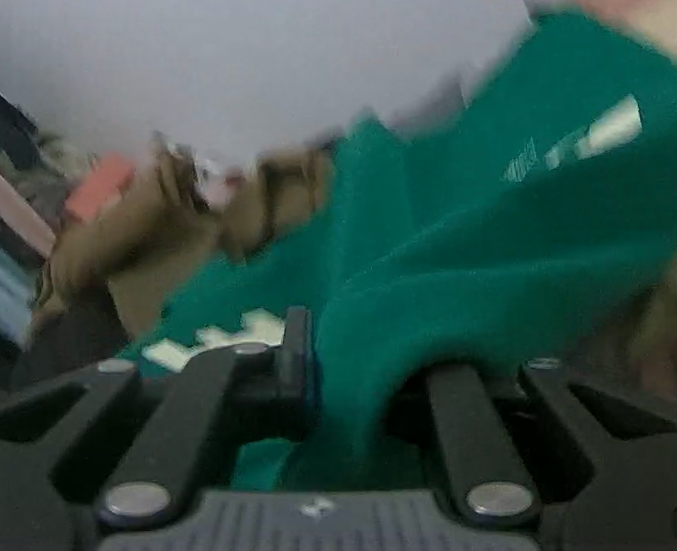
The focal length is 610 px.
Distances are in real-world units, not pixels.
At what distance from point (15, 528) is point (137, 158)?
256.0cm

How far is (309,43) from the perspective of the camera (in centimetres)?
193.8

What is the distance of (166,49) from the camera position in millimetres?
2091

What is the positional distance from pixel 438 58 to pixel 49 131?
5.613 feet

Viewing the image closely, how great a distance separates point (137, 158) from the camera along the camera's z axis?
96.10 inches

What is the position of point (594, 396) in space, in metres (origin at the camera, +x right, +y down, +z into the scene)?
(0.037, 0.018, 0.084)

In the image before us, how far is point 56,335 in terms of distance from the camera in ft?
2.928

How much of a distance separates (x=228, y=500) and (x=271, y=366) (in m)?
0.043

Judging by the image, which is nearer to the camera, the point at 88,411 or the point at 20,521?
the point at 20,521

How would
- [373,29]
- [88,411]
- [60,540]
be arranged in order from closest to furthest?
[60,540]
[88,411]
[373,29]

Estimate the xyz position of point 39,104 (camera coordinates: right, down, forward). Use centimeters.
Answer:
(-130.0, -70.5, 242.2)

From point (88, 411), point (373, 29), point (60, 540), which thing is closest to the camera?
point (60, 540)

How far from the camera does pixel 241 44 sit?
200.3cm

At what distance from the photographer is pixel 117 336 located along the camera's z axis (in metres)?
0.843

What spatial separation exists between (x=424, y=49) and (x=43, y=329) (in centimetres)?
142.3

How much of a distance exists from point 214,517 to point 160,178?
0.821m

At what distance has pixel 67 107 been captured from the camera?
2.388 meters

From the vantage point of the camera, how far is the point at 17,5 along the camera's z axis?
213.2 centimetres

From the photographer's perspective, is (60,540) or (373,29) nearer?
(60,540)

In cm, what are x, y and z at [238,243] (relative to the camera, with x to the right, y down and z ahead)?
(-14.0, -4.4, 87.0)

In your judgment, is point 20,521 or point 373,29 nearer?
point 20,521

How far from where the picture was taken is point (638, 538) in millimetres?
52

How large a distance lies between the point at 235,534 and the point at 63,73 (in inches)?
103.19
